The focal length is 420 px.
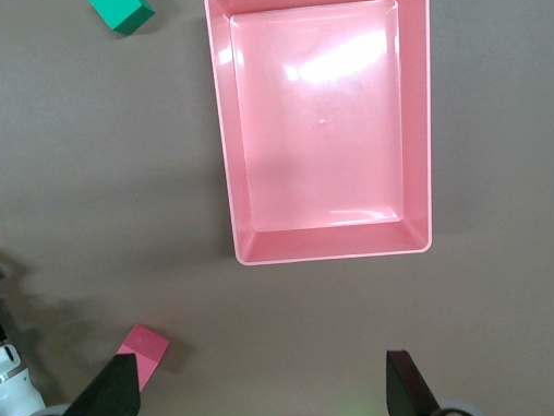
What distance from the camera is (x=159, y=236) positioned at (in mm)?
630

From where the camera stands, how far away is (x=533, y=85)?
54.2 centimetres

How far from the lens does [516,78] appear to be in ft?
1.775

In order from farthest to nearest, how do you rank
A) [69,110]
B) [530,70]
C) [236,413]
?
[236,413], [69,110], [530,70]

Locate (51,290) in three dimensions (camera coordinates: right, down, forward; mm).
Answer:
(-350, 129, 664)

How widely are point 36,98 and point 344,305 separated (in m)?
0.530

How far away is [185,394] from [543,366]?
57.7cm

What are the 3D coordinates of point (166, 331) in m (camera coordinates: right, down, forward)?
(-0.174, 0.194, 0.672)

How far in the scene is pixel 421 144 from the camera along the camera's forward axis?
49.9 centimetres

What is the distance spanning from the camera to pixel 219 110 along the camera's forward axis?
0.486 meters

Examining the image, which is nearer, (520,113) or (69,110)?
(520,113)

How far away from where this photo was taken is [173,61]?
56.3 cm

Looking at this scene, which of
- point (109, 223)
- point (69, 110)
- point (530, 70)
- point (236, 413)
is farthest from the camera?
point (236, 413)

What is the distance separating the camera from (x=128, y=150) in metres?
0.598

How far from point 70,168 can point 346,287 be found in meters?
0.438

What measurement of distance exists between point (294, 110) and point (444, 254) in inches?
11.86

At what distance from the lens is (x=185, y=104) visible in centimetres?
57.7

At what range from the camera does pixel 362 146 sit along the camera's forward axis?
578 mm

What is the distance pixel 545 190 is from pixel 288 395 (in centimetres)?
50.2

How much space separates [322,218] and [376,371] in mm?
270

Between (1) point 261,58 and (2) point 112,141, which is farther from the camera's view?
(2) point 112,141

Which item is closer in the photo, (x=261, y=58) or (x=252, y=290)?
(x=261, y=58)

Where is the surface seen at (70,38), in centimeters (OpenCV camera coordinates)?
(-27.4, -22.5, 56.3)
